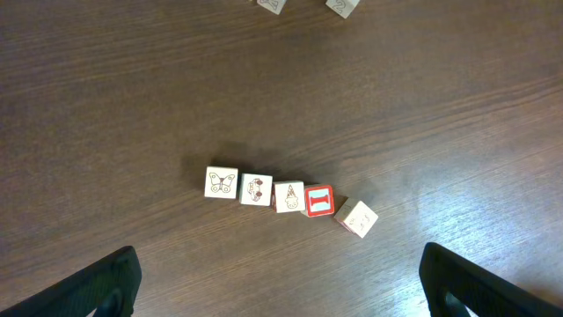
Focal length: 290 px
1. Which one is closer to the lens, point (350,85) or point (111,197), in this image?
point (111,197)
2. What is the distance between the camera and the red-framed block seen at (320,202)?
30.0 cm
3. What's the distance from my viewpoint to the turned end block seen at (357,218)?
30.8 cm
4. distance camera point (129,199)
29.1 cm
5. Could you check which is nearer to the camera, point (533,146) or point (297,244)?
point (297,244)
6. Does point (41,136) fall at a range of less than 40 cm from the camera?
yes
